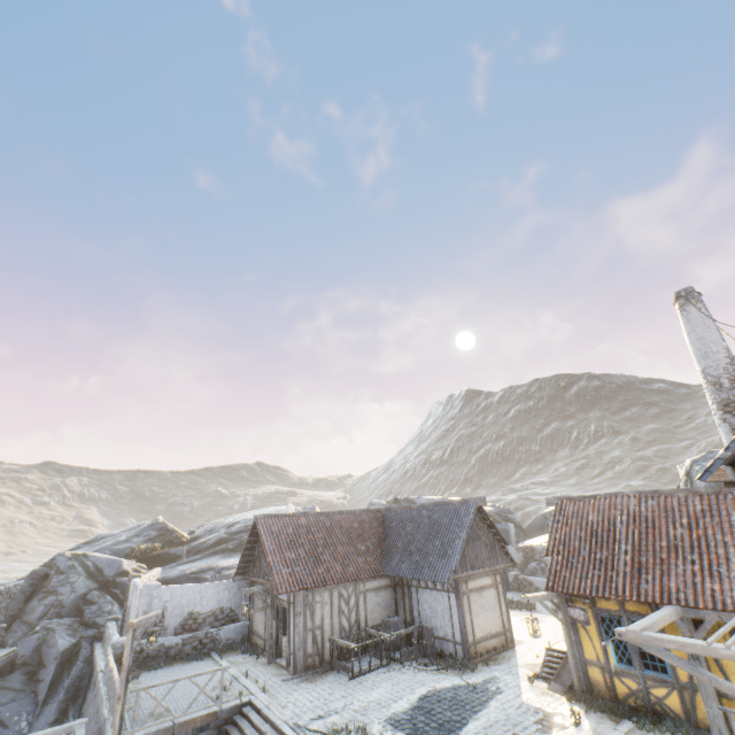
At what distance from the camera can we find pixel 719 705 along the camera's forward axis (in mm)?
8914

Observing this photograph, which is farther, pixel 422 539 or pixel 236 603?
pixel 236 603

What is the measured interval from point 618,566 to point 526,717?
508 cm

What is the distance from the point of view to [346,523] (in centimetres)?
2023

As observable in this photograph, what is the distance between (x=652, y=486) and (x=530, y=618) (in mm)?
58553

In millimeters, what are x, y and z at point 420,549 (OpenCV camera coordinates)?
(2509, 8552, 17266)

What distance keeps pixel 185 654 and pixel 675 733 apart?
18.7 meters

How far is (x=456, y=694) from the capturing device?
1216 cm

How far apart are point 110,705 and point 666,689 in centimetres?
1696

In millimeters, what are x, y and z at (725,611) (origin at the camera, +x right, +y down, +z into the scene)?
(8715, 5945, 8953)

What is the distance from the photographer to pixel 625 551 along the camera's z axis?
453 inches

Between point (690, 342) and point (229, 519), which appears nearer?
point (690, 342)

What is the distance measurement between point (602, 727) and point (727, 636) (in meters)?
4.03

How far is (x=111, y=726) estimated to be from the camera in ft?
36.7

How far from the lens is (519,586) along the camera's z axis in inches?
1021

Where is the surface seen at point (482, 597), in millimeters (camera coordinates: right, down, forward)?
(4978, 9932, 15852)

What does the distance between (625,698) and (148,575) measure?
26.7m

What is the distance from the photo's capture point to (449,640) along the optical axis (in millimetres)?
15188

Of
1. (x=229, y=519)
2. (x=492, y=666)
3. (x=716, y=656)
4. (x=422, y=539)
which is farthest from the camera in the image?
(x=229, y=519)

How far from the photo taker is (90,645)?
68.0ft

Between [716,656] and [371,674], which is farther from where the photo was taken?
[371,674]

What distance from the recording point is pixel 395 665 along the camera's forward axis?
48.6 feet

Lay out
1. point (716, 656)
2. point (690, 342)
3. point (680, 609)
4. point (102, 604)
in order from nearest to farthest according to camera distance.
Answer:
1. point (716, 656)
2. point (680, 609)
3. point (690, 342)
4. point (102, 604)
